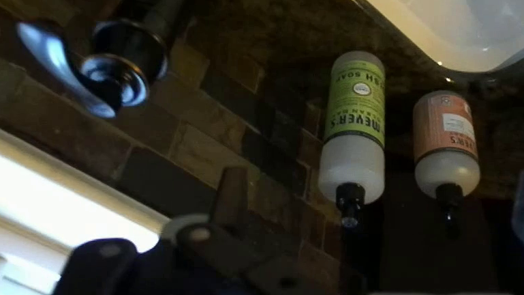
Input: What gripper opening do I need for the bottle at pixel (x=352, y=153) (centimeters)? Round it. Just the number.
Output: 6
